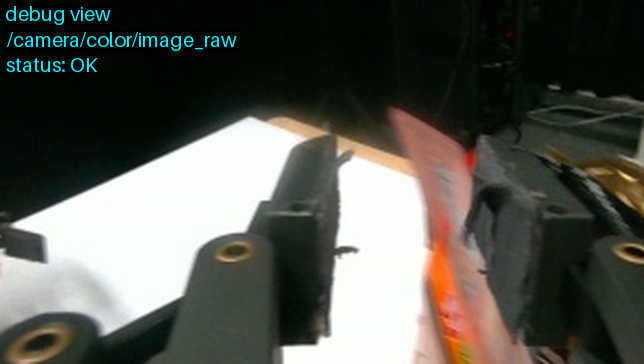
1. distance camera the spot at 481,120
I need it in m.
1.83
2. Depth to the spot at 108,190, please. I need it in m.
0.71
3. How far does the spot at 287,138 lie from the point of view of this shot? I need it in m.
0.78
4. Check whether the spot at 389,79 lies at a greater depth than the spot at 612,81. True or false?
False.
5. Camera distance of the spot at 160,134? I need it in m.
1.48
